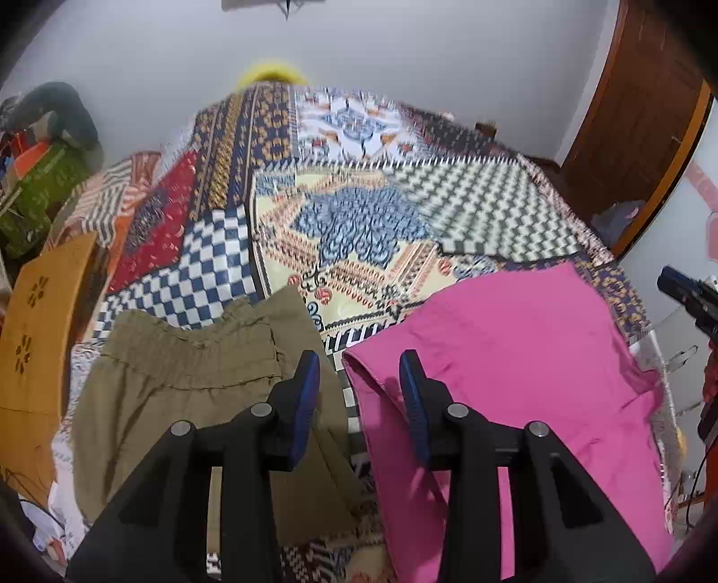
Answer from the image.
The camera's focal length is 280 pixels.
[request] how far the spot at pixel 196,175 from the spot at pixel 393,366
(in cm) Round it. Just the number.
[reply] 35
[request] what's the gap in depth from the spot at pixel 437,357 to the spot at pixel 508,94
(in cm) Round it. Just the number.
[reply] 100
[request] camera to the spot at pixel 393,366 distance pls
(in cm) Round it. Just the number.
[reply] 15
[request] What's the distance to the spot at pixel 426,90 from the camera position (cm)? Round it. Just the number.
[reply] 111
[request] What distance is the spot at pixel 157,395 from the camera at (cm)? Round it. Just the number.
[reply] 16
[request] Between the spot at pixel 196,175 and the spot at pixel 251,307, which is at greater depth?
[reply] spot at pixel 196,175
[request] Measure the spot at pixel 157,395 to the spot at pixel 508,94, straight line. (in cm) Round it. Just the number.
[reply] 192
